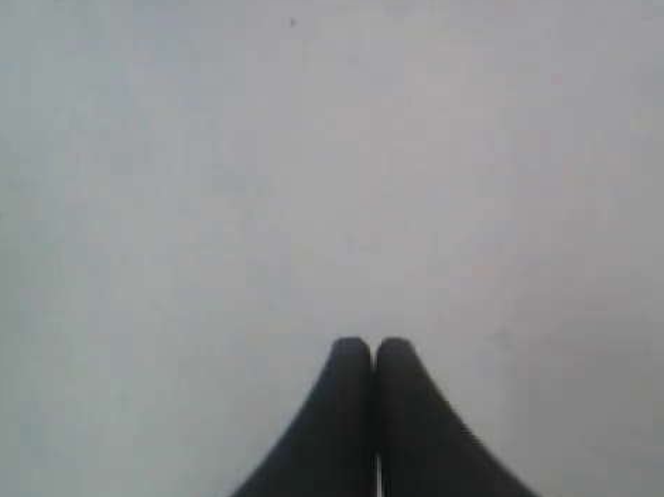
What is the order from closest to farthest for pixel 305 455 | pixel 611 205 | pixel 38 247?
pixel 305 455
pixel 611 205
pixel 38 247

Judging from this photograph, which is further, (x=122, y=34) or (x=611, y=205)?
(x=122, y=34)

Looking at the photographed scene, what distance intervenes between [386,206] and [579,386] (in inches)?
2.40

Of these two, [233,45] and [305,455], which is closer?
[305,455]

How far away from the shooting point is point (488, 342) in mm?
161

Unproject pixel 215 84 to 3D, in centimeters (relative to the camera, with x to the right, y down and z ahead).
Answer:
(-3.2, -4.5, 19.0)

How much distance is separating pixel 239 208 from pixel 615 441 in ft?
0.35

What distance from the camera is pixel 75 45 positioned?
0.20 meters

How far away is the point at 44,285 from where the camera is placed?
0.20 metres

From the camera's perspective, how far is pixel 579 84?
161mm

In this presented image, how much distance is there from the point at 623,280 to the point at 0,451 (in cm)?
16.7

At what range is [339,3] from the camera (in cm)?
18.1

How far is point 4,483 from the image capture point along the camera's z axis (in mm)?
193

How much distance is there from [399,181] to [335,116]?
2.4 centimetres

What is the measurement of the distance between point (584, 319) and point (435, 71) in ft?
0.23

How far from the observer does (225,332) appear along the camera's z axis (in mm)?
181

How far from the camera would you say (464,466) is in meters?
0.08

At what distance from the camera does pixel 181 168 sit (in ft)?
0.62

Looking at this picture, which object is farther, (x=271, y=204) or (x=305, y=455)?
(x=271, y=204)

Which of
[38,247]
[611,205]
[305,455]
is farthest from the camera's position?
[38,247]

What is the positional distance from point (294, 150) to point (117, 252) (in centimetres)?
5.6

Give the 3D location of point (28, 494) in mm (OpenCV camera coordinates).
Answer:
(-80, 65, 190)

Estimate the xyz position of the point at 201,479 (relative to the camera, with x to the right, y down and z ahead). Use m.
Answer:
(-0.033, 0.058, 0.178)
